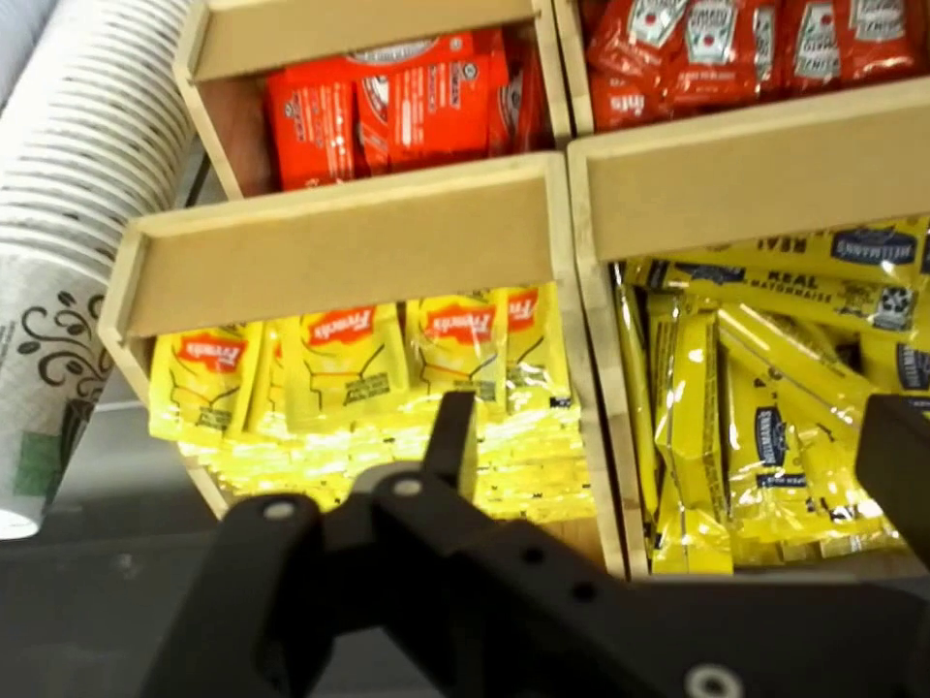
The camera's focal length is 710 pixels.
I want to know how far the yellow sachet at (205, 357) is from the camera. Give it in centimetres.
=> 25.2cm
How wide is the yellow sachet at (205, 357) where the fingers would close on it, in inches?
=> 1.5in
